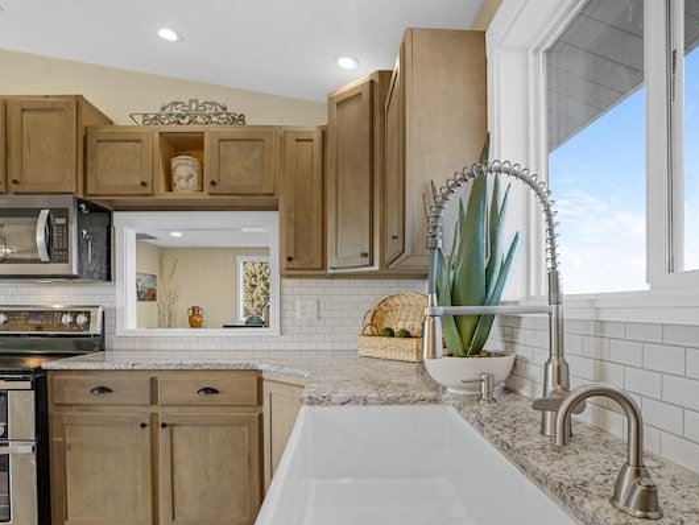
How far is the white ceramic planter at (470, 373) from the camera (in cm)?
135.1
